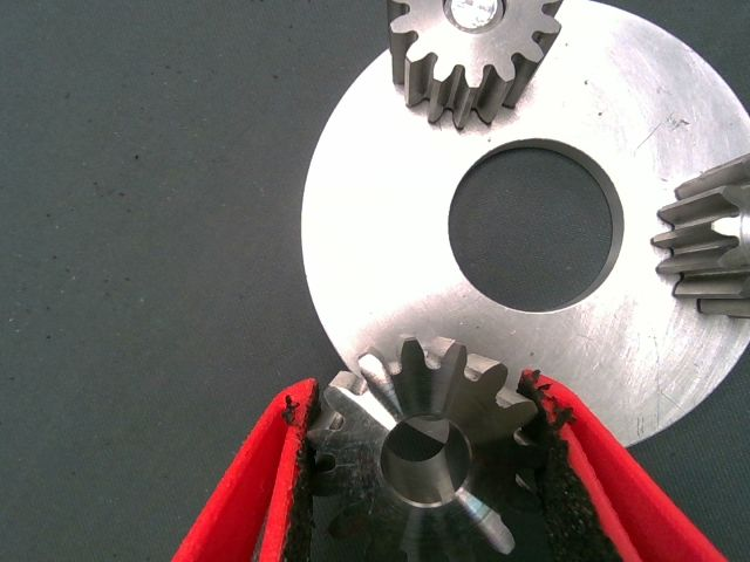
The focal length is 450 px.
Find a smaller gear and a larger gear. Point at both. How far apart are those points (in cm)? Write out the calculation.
Smaller gear: pixel (707, 240), depth ≈ 11.5 cm
Larger gear: pixel (466, 55), depth ≈ 10.7 cm
Difference in the image plane ≈ 7.7 cm
Depth difference = 11.5 − 10.7 = 0.8 cm
Straight-line distance = √(difference in the image plane² + depth difference²) = √(7.7² + 0.8²) = 7.7 cm
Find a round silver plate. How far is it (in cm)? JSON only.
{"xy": [621, 98], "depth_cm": 13.2}
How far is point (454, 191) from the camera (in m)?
0.13
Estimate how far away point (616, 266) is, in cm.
13.2
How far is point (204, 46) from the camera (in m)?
0.15
